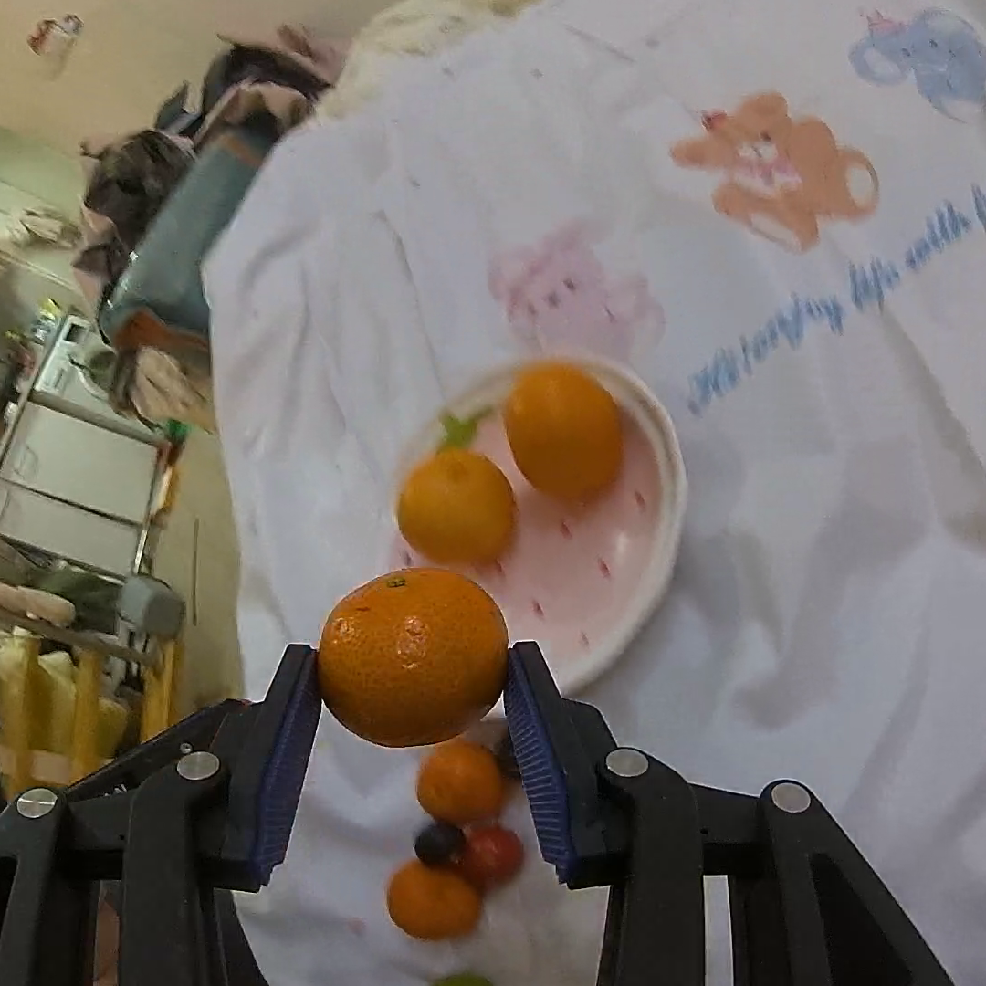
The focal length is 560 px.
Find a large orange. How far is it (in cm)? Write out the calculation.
Location: (412, 652)
Endpoints: (318, 657), (505, 657)
Size in the image = 505 - 318 = 187 px
Real size ≈ 4.1 cm
Distance from the camera = focal length × real size / size in the image = 560 × 4.1 / 187 = 12.3 cm
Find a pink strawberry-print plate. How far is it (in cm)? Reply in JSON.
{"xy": [579, 578], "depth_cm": 26.3}
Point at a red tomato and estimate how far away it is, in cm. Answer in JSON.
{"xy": [492, 854], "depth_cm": 21.3}
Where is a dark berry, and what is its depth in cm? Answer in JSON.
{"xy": [442, 842], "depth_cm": 22.0}
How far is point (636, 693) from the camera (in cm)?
21.4
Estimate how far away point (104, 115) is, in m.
1.185
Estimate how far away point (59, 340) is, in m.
2.400
